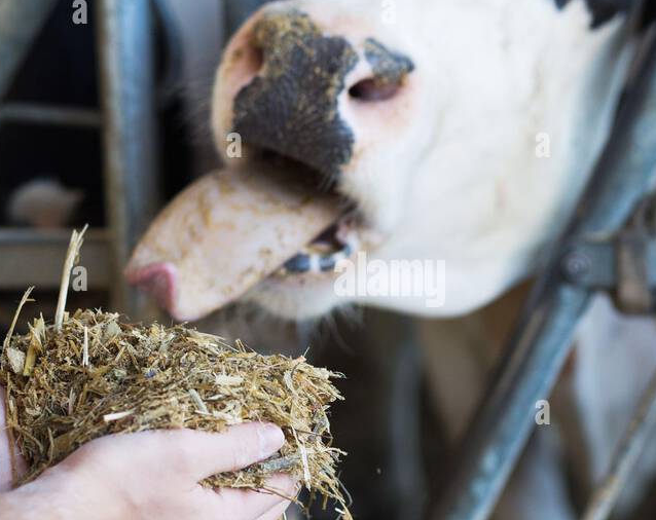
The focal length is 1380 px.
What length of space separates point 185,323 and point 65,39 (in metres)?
1.10

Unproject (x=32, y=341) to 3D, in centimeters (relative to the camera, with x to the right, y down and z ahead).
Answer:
(-26, 7, 124)

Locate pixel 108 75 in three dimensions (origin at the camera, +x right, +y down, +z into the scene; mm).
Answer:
(-268, -225, 1722)

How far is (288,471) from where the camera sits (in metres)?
1.17

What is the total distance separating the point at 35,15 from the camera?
1842mm

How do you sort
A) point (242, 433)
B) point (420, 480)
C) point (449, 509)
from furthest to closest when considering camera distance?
point (420, 480)
point (449, 509)
point (242, 433)

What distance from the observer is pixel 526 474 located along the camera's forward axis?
2.79m

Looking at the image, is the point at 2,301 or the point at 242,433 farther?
the point at 2,301

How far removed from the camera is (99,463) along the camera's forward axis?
1.03 m

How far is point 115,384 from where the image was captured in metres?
1.18

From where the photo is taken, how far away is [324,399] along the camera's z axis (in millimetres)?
1269

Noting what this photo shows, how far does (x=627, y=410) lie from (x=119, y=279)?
1218 mm

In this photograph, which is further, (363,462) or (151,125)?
(363,462)

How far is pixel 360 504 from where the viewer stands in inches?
151

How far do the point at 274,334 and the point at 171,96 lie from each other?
593 millimetres

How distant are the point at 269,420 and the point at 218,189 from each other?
40 cm

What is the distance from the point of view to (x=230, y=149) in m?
1.52

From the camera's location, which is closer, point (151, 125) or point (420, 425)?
point (151, 125)

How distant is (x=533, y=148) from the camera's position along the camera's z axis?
6.02 feet

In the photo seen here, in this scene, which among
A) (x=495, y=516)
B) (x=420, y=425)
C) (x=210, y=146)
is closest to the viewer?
(x=210, y=146)

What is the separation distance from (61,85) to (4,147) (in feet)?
0.54

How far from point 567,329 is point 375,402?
2.23 meters

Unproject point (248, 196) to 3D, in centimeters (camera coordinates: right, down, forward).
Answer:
(-9, -7, 151)
